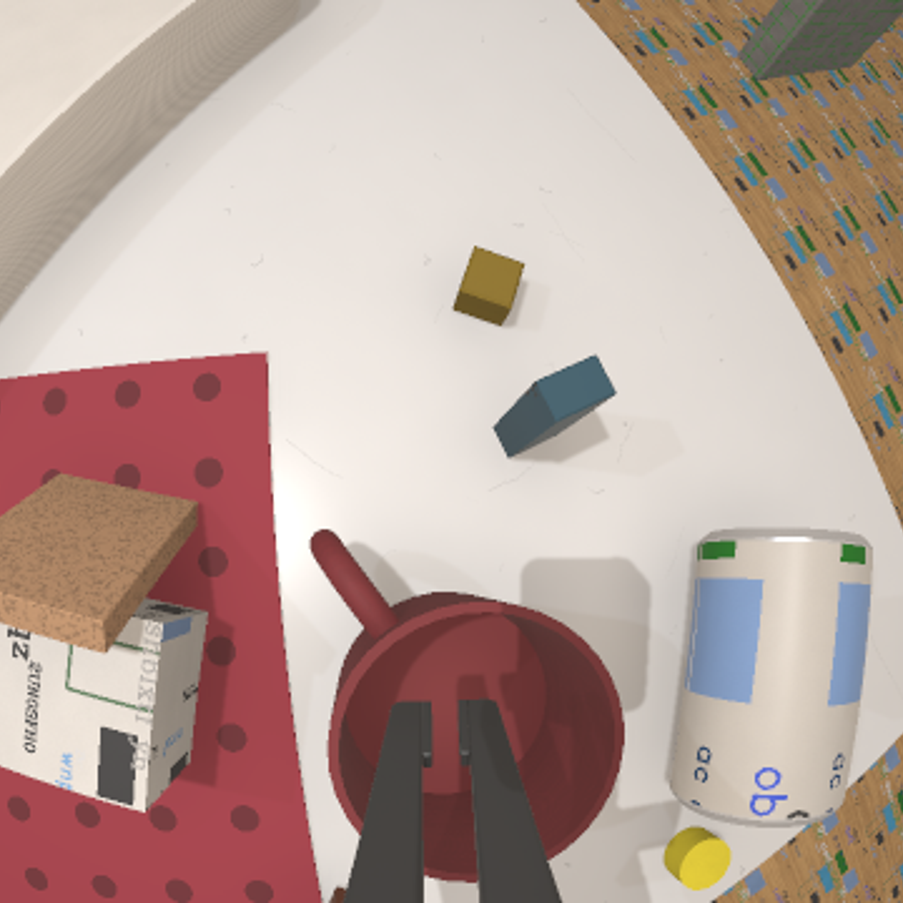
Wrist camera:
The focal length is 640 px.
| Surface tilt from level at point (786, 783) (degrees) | 22 |
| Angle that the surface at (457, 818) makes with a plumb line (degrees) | 0 |
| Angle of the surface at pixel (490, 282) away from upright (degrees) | 89 |
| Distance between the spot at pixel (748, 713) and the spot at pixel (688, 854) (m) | 0.09 |
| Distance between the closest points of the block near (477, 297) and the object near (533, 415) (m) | 0.04 |
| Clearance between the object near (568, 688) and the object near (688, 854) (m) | 0.09 |
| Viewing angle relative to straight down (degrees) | 13 |
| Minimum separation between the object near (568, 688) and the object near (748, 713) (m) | 0.05 |
